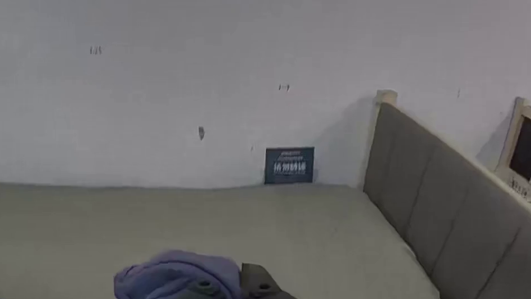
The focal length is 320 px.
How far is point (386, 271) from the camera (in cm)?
66.5
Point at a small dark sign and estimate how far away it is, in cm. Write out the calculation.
Location: (286, 164)
Edges: (265, 166), (313, 164)
Size in pixels = sqrt((313 - 265)^2 + (166 - 164)^2) = 48 px
Physical size: about 17.4 cm
Distance from the camera = focal length * physical size / size in pixels = 320 * 17.4 / 48 = 116.0 cm
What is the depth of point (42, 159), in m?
1.033
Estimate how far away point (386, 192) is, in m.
0.897
